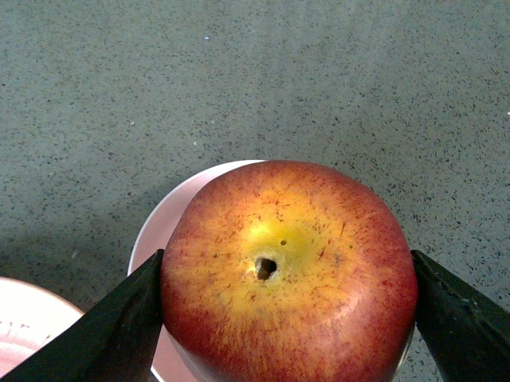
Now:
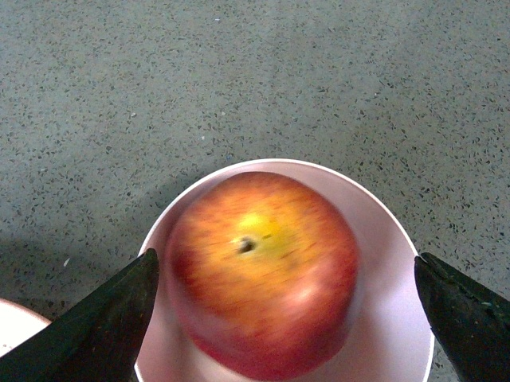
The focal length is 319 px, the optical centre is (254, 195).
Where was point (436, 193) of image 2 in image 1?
[401, 188]
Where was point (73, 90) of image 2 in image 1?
[78, 103]
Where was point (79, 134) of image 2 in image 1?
[84, 142]
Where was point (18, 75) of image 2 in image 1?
[28, 90]
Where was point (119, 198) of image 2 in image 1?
[121, 197]
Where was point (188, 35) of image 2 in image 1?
[181, 52]
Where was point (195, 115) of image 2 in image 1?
[188, 124]
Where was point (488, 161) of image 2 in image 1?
[447, 160]
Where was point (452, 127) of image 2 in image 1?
[416, 131]
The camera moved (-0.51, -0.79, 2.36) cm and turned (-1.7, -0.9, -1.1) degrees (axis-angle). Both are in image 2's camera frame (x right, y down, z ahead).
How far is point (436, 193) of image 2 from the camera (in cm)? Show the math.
Same point in image 1: (401, 188)
Lens distortion: small
With the camera's turn undone = (401, 188) rotated by (1.7, 0.9, 1.1) degrees = (407, 181)
Parallax in x = 407 - 436 = -29 px
Pixels from centre = 407 - 254 = 153 px
Depth = (focal length * move right - pixels from centre * move ahead) / parallax = (319 * (-0.51) - 153 * 2.36) / (-29) = (-162.69 - 361.08) / (-29) = -523.77 / (-29) = 18.1 cm
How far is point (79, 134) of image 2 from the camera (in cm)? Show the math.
Same point in image 1: (84, 142)
Lens distortion: small
With the camera's turn undone = (84, 142) rotated by (1.7, 0.9, 1.1) degrees = (91, 129)
Parallax in x = 91 - 79 = 12 px
Pixels from centre = 91 - 254 = -163 px
Depth = (focal length * move right - pixels from centre * move ahead) / parallax = (319 * (-0.51) - (-163) * 2.36) / 12 = (-162.69 - (-384.68)) / 12 = 221.99 / 12 = 18.5 cm
